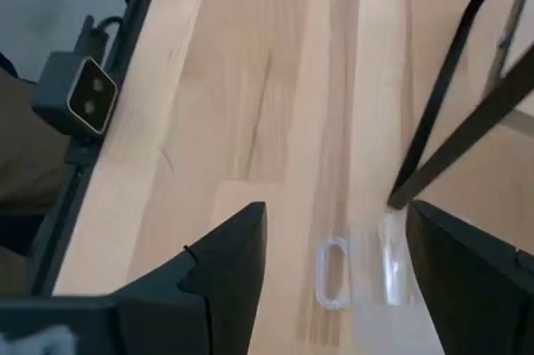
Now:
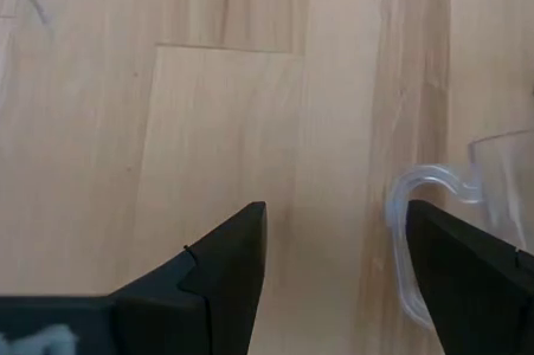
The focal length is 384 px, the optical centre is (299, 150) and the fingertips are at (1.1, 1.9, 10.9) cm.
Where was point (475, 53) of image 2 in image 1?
[360, 182]
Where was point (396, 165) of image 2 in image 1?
[322, 237]
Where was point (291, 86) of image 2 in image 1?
[276, 198]
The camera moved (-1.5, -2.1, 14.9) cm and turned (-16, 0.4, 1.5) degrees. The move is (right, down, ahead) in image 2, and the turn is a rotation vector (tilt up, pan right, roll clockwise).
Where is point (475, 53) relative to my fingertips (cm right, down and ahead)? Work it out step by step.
In image 1: (360, 182)
Lens distortion: small
With the camera's turn undone = (360, 182) rotated by (16, -0.4, -1.5) degrees = (358, 72)
Shift in x = 358 − 475 = -117 px
Pixels from centre = 358 − 299 = 59 px
Depth = (focal length × move right − pixels from centre × move ahead) ÷ shift = (384 × (-1.5) − 59 × 14.9) ÷ (-117) = (-576 − 879.1) ÷ (-117) = -1455.1 ÷ (-117) = 12.4 cm
Right of the camera = (x − centre x) × depth ÷ focal length = (475 − 299) × 12.4 ÷ 384 = 5.7 cm
Down from the camera = (y − centre y) × depth ÷ focal length = (53 − 150) × 12.4 ÷ 384 = -3.1 cm
From the fingertips = (right, down, depth) − fingertips = (5.7, -3.1, 12.4) − (1.1, 1.9, 10.9) = (4.6, -5.0, 1.5) cm
Between the fingers? no
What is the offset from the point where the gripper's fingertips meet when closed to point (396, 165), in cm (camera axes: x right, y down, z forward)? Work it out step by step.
In image 1: (322, 237)
Lens distortion: small
With the camera's turn undone = (322, 237) rotated by (16, -0.4, -1.5) degrees = (320, 128)
Shift in x = 320 − 396 = -76 px
Pixels from centre = 320 − 299 = 21 px
Depth = (focal length × move right − pixels from centre × move ahead) ÷ shift = (384 × (-1.5) − 21 × 14.9) ÷ (-76) = (-576 − 312.9) ÷ (-76) = -888.9 ÷ (-76) = 11.7 cm
Right of the camera = (x − centre x) × depth ÷ focal length = (396 − 299) × 11.7 ÷ 384 = 3.0 cm
Down from the camera = (y − centre y) × depth ÷ focal length = (165 − 150) × 11.7 ÷ 384 = 0.5 cm
From the fingertips = (right, down, depth) − fingertips = (3.0, 0.5, 11.7) − (1.1, 1.9, 10.9) = (1.9, -1.4, 0.8) cm
Between the fingers? maybe
